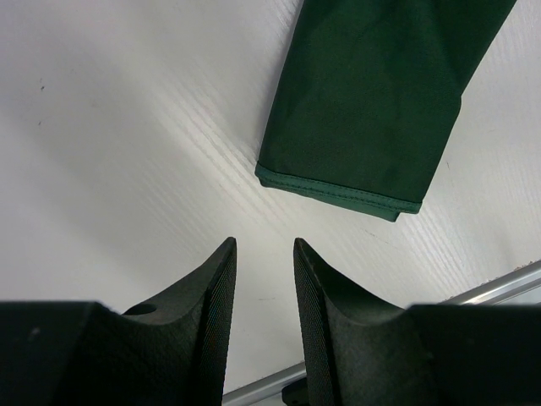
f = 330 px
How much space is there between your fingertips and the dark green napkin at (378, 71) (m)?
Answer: 0.099
